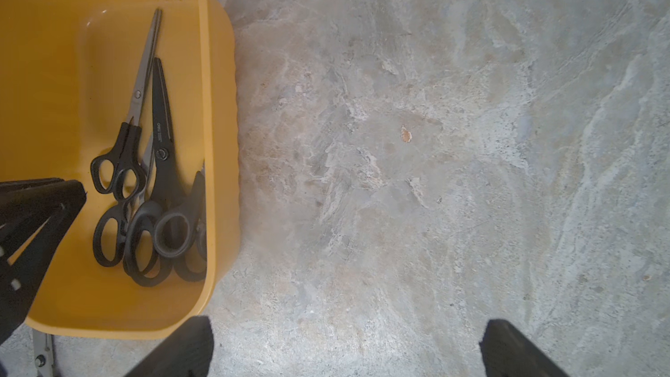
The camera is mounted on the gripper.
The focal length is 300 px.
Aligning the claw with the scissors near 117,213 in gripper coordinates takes 0.20 m to the left and 0.07 m down.
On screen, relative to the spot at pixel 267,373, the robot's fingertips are higher.
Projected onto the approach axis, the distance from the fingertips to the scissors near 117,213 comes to 0.15 m.
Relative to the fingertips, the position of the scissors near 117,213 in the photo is higher.
